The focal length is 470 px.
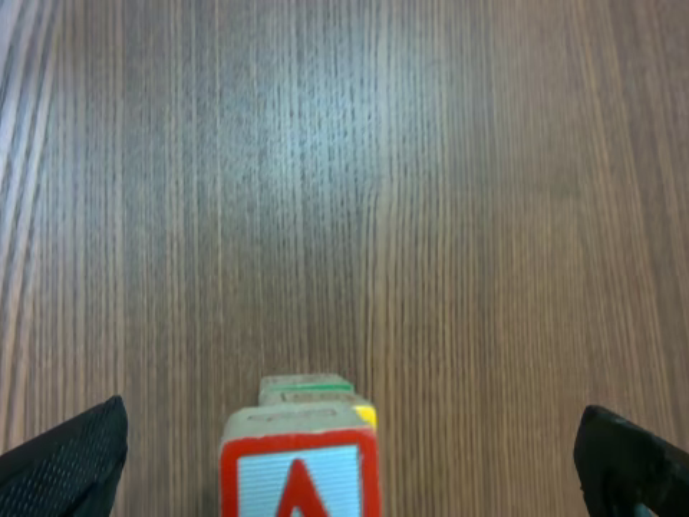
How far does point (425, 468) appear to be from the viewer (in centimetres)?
18.1

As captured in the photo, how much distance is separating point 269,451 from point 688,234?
226 millimetres

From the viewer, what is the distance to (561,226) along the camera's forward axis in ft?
0.673

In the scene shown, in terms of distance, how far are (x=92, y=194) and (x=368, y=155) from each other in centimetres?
10.6

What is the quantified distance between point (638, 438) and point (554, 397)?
12.8 cm

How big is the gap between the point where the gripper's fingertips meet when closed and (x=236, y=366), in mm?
88

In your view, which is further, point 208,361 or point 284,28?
point 284,28

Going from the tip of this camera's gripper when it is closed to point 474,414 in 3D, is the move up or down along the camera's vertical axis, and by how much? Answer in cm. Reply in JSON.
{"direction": "down", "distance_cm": 2.8}

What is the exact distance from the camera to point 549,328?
19.8cm

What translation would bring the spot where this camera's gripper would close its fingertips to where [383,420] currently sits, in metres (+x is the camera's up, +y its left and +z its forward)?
(-0.028, -0.014, 0.086)

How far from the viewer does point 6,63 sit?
6.77 inches

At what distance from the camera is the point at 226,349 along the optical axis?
173mm

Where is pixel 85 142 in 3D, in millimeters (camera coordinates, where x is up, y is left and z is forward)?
(43, 96, 173)

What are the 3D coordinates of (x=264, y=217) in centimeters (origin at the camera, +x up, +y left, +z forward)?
(1.6, 3.1, 18.2)

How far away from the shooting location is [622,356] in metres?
0.203

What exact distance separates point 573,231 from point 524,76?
7.4 centimetres

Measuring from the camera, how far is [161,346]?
16.9 cm

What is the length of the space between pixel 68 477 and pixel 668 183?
0.256m

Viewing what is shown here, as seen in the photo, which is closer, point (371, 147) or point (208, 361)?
point (208, 361)

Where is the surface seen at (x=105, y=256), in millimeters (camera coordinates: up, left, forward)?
(1, 87, 170)

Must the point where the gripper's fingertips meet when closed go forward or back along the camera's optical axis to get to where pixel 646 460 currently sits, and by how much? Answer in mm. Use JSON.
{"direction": "back", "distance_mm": 22}

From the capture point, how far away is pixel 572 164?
210 mm

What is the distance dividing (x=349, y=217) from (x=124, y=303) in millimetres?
90

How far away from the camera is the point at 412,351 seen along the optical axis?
18.6 cm
